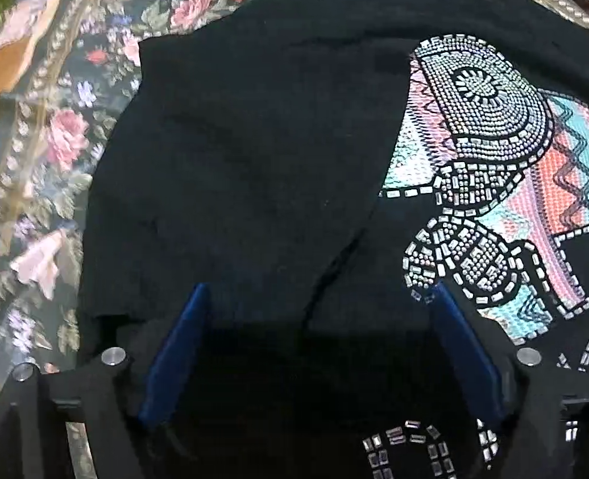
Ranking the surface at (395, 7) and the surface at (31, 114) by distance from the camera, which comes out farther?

the surface at (31, 114)

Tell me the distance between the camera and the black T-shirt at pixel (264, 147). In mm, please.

135 millimeters

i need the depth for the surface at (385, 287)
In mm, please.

113 millimeters

